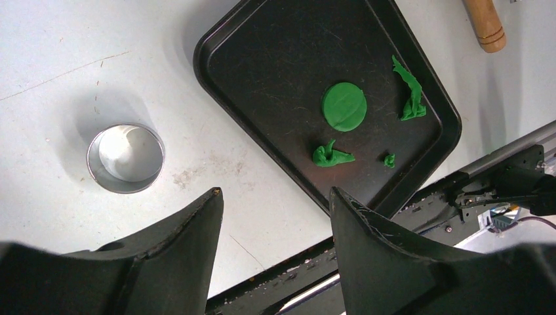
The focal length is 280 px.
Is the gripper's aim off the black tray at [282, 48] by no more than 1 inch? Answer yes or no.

no

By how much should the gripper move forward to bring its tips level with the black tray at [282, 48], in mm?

231 millimeters

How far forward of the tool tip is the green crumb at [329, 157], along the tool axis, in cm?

15.1 centimeters

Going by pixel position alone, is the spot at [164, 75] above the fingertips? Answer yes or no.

yes

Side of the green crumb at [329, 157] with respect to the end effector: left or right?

right

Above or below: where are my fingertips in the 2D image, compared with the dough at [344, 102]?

below

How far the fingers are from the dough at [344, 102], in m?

0.252 meters

